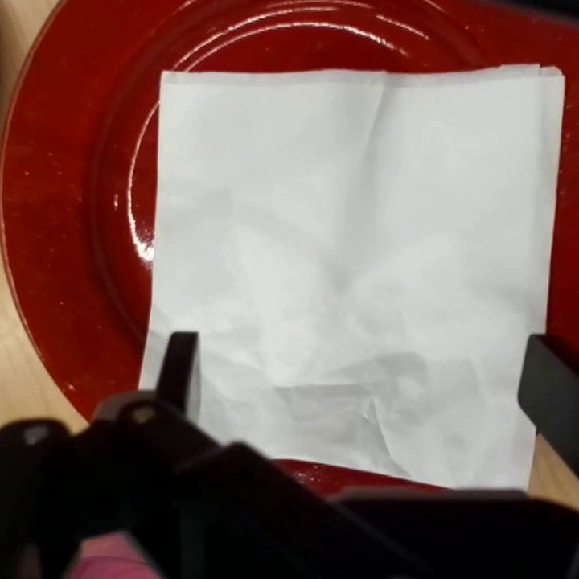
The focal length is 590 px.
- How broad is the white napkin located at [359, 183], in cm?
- About 16.3 centimeters across.
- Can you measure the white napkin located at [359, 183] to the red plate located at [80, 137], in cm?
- Straight line: 12.3 centimeters.
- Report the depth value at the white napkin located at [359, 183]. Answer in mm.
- It's 247 millimeters away.
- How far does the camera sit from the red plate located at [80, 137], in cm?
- Roughly 26.0 centimeters from the viewpoint.
